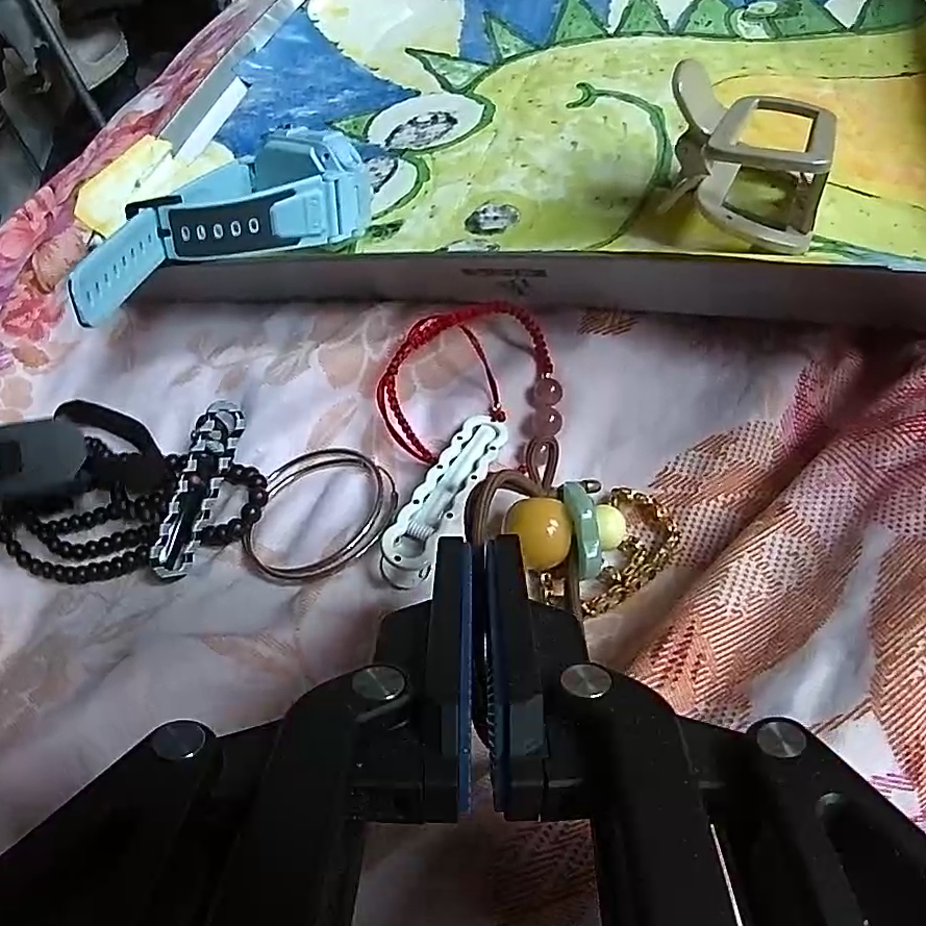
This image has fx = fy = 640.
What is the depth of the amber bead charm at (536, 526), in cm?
15.2
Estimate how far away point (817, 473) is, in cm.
13.6
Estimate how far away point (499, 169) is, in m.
0.23
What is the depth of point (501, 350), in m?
0.19
